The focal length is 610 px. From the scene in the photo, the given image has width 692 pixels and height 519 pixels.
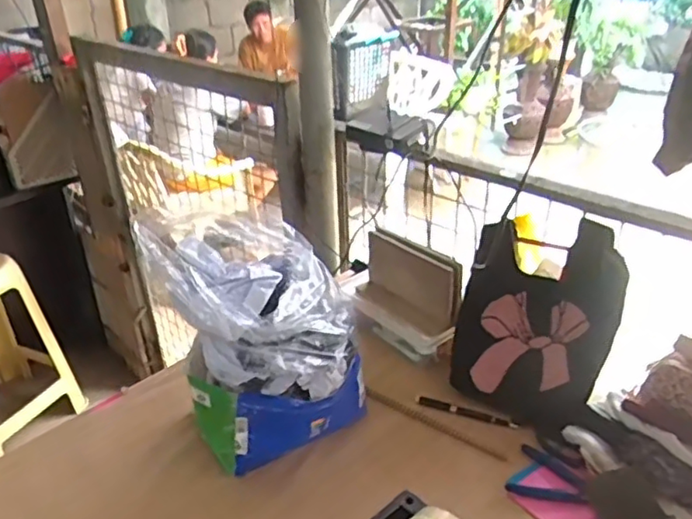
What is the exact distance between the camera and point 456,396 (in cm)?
93.5

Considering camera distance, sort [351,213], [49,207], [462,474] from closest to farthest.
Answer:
[462,474], [351,213], [49,207]

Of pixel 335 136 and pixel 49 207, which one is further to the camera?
pixel 49 207

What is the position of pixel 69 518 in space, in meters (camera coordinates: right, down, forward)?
(-0.339, 0.317, 0.746)

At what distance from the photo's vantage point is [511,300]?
943mm

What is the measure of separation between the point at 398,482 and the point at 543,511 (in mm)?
186

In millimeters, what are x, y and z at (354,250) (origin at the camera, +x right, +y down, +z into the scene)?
(19, -19, 1328)

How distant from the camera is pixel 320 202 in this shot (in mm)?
1238

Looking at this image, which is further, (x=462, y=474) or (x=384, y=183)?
(x=384, y=183)

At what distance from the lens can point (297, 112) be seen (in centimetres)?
114.9

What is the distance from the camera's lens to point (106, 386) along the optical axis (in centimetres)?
265.7

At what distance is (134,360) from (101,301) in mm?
360

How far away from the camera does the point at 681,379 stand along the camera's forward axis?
0.782m

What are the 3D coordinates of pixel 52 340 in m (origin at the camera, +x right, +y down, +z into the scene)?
(-1.095, 0.303, 2.276)

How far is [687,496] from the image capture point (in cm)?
74.0

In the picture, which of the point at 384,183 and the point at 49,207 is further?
the point at 49,207

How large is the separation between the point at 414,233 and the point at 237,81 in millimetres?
522

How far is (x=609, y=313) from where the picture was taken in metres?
0.883

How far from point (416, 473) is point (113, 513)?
1.279 feet

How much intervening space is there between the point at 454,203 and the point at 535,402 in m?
0.367

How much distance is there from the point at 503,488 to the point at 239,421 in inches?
13.95

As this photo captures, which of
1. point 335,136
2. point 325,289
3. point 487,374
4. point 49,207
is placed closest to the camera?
point 325,289

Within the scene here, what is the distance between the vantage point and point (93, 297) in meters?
2.741
